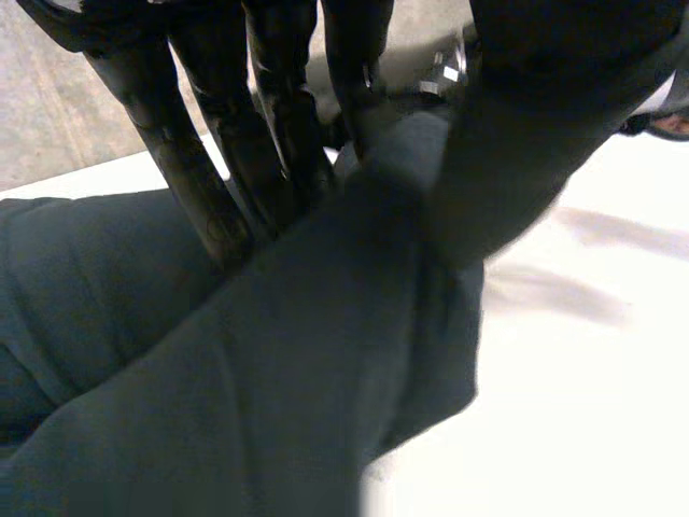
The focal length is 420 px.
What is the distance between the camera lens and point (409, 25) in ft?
3.356

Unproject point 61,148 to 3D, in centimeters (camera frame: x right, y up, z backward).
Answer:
(-42.9, 17.2, -63.3)

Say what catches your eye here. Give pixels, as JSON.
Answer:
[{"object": "table", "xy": [581, 409]}]

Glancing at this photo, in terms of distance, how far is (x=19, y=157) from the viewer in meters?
0.603

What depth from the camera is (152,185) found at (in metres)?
0.578

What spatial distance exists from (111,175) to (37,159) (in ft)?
0.353

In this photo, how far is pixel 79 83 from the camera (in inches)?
24.34

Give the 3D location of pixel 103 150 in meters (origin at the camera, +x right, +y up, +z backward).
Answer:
(-0.388, 0.180, -0.673)

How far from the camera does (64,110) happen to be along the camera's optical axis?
618mm

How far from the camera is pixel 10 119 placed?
58.1 centimetres

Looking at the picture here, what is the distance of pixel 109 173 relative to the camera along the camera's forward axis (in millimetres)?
632

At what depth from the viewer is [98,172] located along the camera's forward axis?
64.1cm
